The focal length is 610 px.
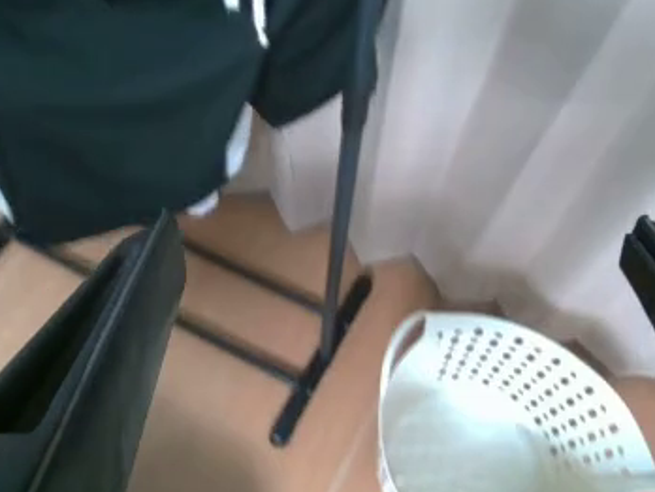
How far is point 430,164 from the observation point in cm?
104.8

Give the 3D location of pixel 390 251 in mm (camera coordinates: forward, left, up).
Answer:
(1375, -146, -14)

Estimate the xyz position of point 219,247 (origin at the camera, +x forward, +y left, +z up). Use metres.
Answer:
(1.318, 0.230, -0.005)

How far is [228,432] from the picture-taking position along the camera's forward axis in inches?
46.19

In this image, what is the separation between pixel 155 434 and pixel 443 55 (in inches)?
33.64

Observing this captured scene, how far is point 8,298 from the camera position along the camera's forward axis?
129.9cm

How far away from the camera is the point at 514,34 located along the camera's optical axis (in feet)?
2.48

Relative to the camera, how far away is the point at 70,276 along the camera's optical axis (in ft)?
4.35

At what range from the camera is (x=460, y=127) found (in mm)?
937

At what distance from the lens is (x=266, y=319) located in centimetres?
126.9

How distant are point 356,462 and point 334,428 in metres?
0.08

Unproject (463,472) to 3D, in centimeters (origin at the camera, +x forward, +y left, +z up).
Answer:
(106.6, -24.8, -40.9)

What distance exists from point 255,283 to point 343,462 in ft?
1.34

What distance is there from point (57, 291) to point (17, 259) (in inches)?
4.91

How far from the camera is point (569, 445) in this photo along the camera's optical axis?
1013 mm

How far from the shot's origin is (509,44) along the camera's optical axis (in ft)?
2.53
